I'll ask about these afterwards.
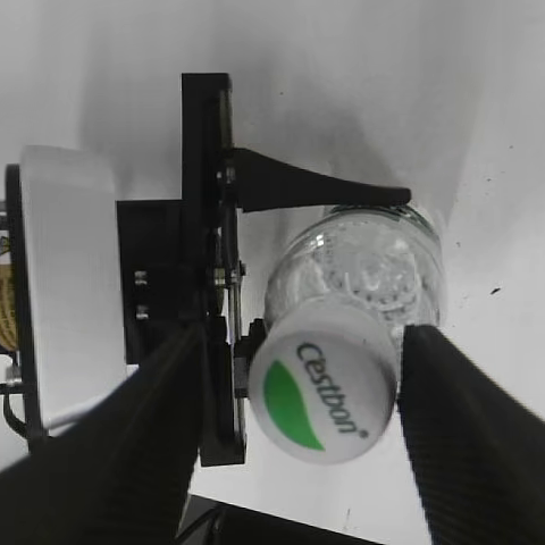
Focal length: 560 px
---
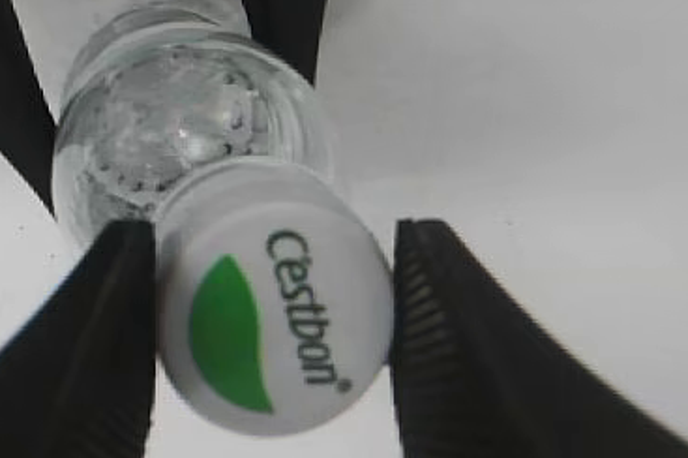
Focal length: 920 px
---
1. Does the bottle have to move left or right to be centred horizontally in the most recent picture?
right
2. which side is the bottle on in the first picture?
right
